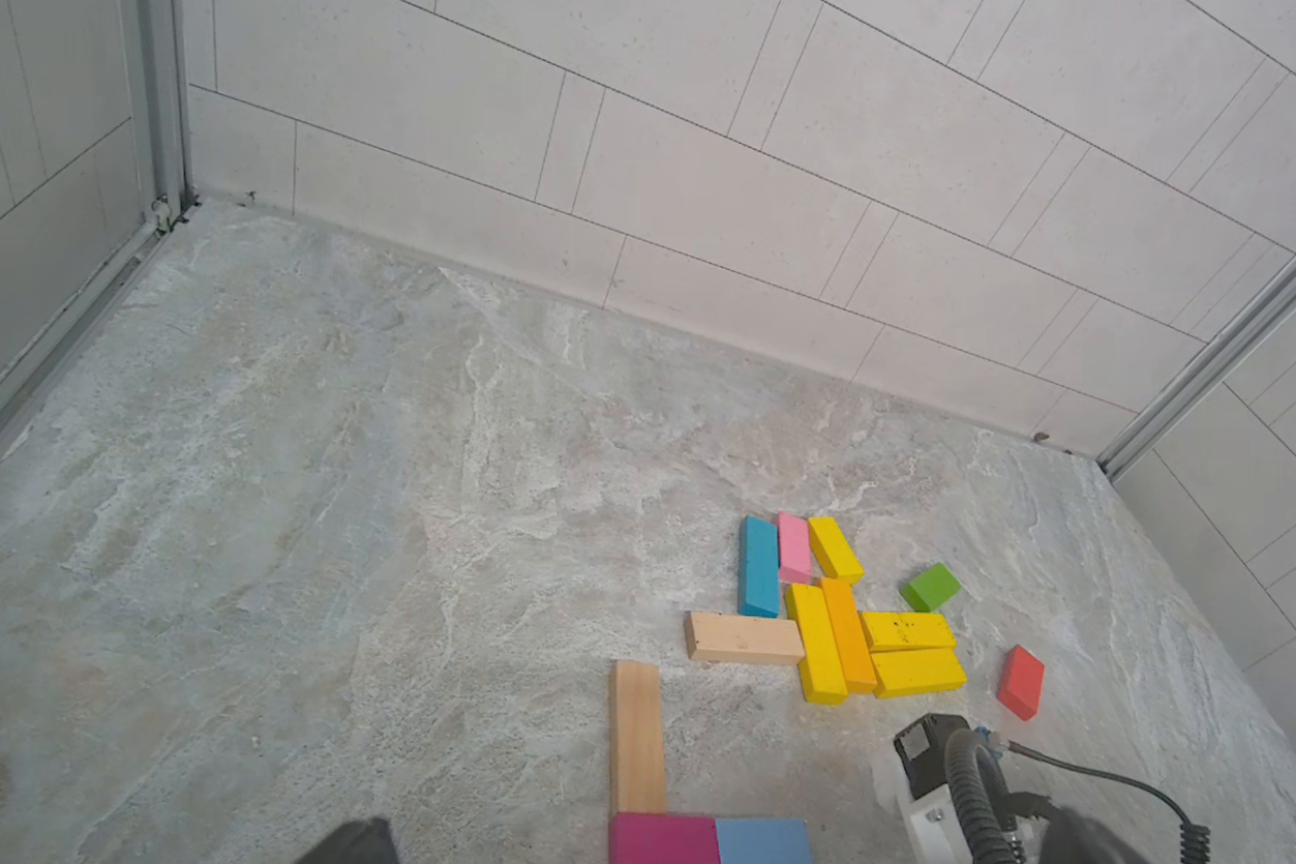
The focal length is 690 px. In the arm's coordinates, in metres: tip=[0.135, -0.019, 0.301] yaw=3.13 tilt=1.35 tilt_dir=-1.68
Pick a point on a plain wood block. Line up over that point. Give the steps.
Plain wood block: pixel (640, 734)
Spot straight below the gripper: below the picture
Offset right in the picture ≈ 0.068 m
Offset up in the picture ≈ 0.168 m
Picture right, in the arm's axes = (cos(yaw), sin(yaw)) = (cos(3.13), sin(3.13)) = (-1.000, 0.012)
Picture up, in the arm's axes = (-sin(yaw), cos(yaw)) = (-0.012, -1.000)
Move = offset right * picture right + offset up * picture up = 0.068 * (-1.000, 0.012) + 0.168 * (-0.012, -1.000) = (-0.070, -0.167) m
Target = tip + move = (0.135, -0.019) + (-0.070, -0.167) = (0.065, -0.186) m
Distance to move = sqrt((-0.070)^2 + (-0.167)^2) = 0.181 m
Lined up before the move (within 0.02 m)? 0.181 >= 0.02, so no
